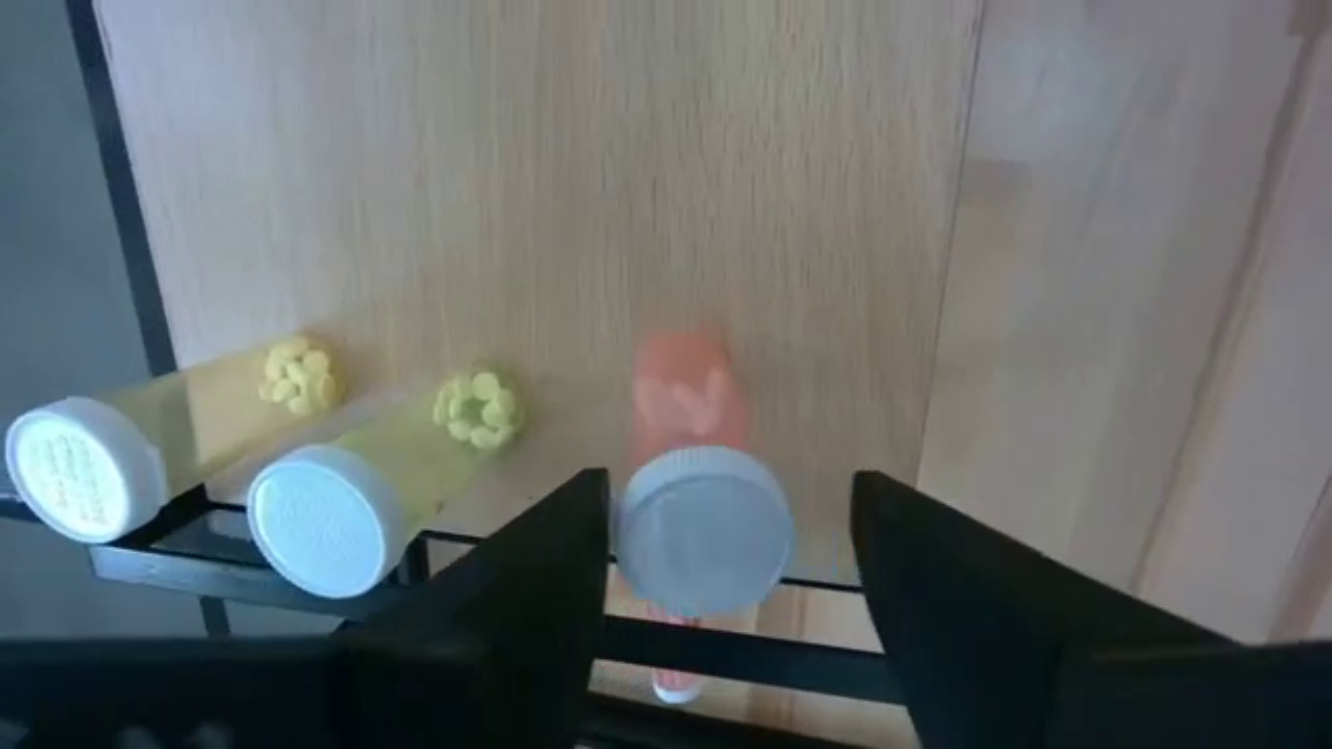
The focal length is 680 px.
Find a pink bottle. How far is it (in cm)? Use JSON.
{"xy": [704, 529], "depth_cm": 10.1}
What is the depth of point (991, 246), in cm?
26.6
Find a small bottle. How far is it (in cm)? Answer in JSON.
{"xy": [354, 492], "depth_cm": 10.8}
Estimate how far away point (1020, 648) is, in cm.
6.2
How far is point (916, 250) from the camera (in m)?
0.137
